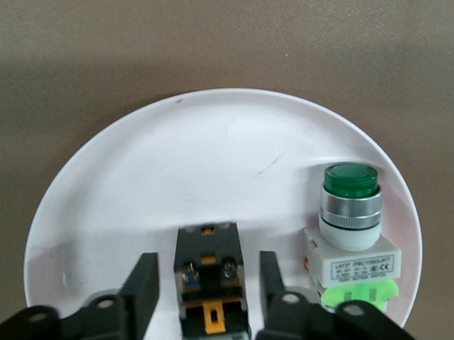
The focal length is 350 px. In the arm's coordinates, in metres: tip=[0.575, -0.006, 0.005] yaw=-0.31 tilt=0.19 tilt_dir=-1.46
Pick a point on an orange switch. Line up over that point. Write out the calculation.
Orange switch: pixel (210, 280)
Going straight down, the gripper lands at: (209, 271)
Error right in the picture ≈ 0.000 m
Error up in the picture ≈ 0.007 m, after correcting for the viewing angle (in raw pixels, the point is below the landing spot)
Picture right, in the arm's axes = (cos(yaw), sin(yaw)) = (cos(-0.31), sin(-0.31)) = (0.952, -0.305)
Picture up, in the arm's axes = (-sin(yaw), cos(yaw)) = (0.305, 0.952)
Move = error right * picture right + error up * picture up = 0.000 * (0.952, -0.305) + 0.007 * (0.305, 0.952) = (0.002, 0.007) m
Goal = tip + move = (0.575, -0.006) + (0.002, 0.007) = (0.577, 0.001) m
Length of the move = sqrt(0.002^2 + 0.007^2) = 0.007 m
Lined up before the move (within 0.02 m)? 0.007 < 0.02, so yes
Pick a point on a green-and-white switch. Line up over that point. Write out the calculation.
Green-and-white switch: pixel (351, 225)
Going straight down, the gripper lands at: (209, 271)
Error right in the picture ≈ 0.062 m
Error up in the picture ≈ 0.026 m
Picture right, in the arm's axes = (cos(yaw), sin(yaw)) = (cos(-0.31), sin(-0.31)) = (0.952, -0.305)
Picture up, in the arm's axes = (-sin(yaw), cos(yaw)) = (0.305, 0.952)
Move = error right * picture right + error up * picture up = 0.062 * (0.952, -0.305) + 0.026 * (0.305, 0.952) = (0.067, 0.006) m
Goal = tip + move = (0.575, -0.006) + (0.067, 0.006) = (0.642, 0.000) m
Length of the move = sqrt(0.067^2 + 0.006^2) = 0.067 m
Lined up before the move (within 0.02 m)? 0.067 >= 0.02, so no
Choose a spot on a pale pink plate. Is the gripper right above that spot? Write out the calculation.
Pale pink plate: pixel (210, 153)
Going straight down, the gripper lands at: (209, 271)
Error right in the picture ≈ 0.003 m
Error up in the picture ≈ 0.054 m
Picture right, in the arm's axes = (cos(yaw), sin(yaw)) = (cos(-0.31), sin(-0.31)) = (0.952, -0.305)
Picture up, in the arm's axes = (-sin(yaw), cos(yaw)) = (0.305, 0.952)
Move = error right * picture right + error up * picture up = 0.003 * (0.952, -0.305) + 0.054 * (0.305, 0.952) = (0.019, 0.050) m
Goal = tip + move = (0.575, -0.006) + (0.019, 0.050) = (0.594, 0.044) m
Length of the move = sqrt(0.019^2 + 0.050^2) = 0.053 m
Lined up (within 0.02 m)? 0.053 >= 0.02, so no
